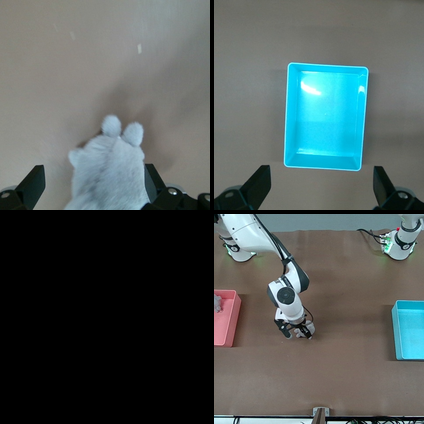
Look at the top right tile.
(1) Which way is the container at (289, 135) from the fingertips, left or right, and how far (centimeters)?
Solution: 13.0 cm left
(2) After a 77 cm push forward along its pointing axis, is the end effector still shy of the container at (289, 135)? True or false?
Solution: false
